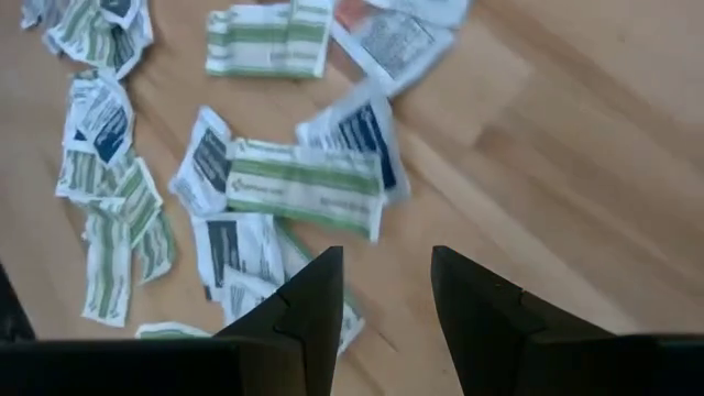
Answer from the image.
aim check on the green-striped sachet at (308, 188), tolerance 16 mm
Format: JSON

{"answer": false}

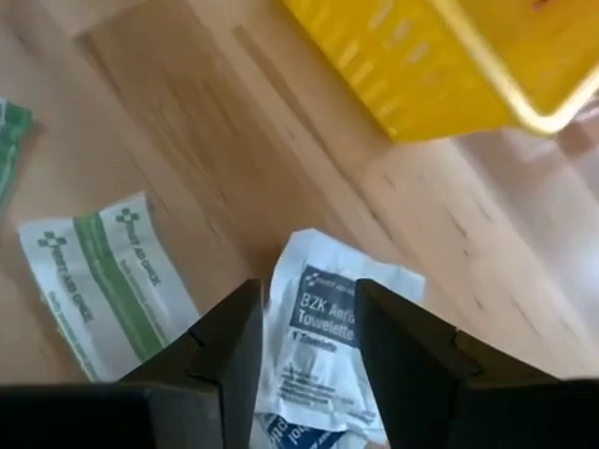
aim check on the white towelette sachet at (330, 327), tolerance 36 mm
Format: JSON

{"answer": true}

